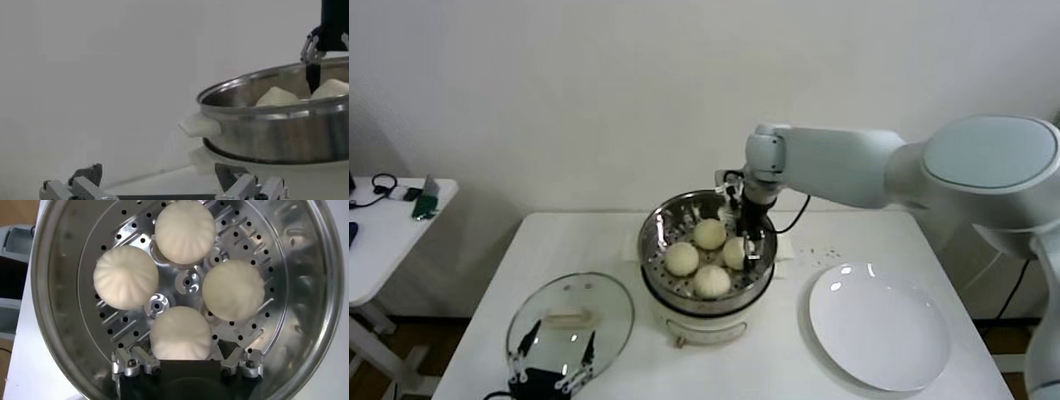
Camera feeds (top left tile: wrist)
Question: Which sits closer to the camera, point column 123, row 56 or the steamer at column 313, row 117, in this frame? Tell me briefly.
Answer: The steamer at column 313, row 117, I think.

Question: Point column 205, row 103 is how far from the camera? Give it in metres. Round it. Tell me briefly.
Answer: Roughly 0.49 meters from the viewpoint.

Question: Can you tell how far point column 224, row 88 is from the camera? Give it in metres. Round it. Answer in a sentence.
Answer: I'd estimate 0.55 meters.

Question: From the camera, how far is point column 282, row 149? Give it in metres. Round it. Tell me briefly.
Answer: Roughly 0.35 meters.

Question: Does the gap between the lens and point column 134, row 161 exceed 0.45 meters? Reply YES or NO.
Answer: YES.

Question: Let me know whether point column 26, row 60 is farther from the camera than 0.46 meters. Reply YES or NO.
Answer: YES.

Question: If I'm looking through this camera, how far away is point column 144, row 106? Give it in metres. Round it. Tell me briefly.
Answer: About 0.72 meters from the camera.

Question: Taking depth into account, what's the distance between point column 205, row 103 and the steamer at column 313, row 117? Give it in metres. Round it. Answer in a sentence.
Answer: They're about 0.19 meters apart.

